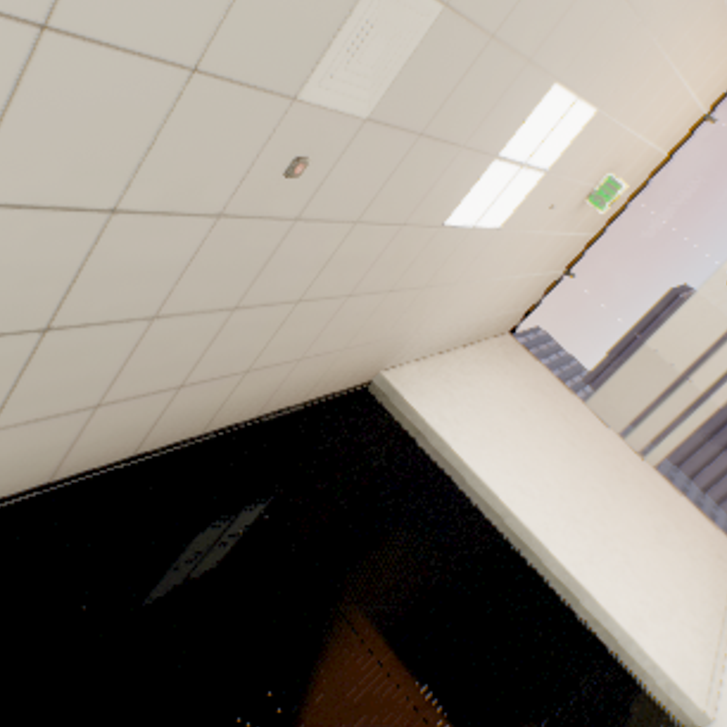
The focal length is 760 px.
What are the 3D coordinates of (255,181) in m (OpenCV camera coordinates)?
(-0.39, -0.66, 2.65)

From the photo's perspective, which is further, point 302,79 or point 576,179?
point 576,179

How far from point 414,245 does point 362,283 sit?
40 centimetres

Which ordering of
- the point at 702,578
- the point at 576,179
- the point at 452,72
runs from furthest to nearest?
1. the point at 702,578
2. the point at 576,179
3. the point at 452,72

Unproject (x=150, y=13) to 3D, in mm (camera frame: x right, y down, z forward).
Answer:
(-525, -866, 1752)

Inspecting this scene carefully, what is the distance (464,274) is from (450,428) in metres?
1.19

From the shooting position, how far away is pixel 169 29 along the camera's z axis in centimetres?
183

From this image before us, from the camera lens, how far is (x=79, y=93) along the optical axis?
1.79 metres

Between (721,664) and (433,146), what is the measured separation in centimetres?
431

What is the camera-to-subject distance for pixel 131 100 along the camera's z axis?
193 cm

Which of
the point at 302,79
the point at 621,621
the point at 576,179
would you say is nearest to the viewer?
the point at 302,79

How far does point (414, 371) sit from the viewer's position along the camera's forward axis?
623 cm

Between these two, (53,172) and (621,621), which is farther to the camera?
(621,621)

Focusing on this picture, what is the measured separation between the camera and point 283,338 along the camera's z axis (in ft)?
13.0

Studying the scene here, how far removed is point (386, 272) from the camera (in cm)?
430

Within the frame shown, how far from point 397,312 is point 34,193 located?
3293mm

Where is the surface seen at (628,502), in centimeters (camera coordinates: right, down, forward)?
(225, 114, 691)

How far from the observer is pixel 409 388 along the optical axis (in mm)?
5953

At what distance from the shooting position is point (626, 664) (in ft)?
17.3

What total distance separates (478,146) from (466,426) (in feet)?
8.90

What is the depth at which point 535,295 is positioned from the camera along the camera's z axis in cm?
800

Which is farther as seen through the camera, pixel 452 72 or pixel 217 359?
pixel 217 359

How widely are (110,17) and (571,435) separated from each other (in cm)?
630
